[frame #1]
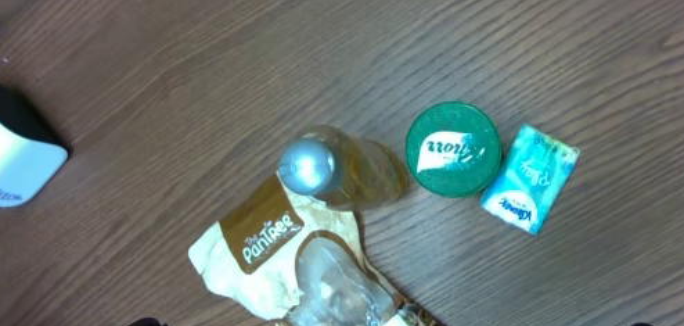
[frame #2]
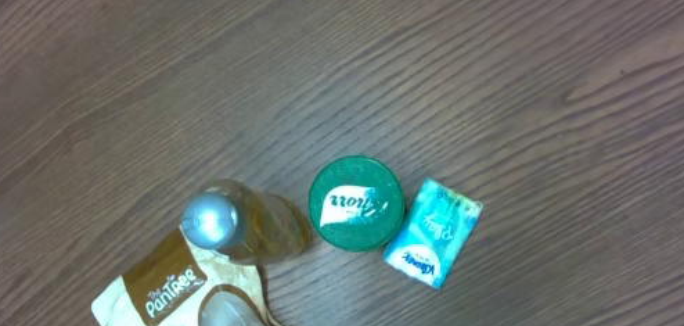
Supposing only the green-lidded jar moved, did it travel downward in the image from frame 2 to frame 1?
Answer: no
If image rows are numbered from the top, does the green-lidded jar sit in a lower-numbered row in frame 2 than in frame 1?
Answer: no
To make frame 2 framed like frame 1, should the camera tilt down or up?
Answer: down
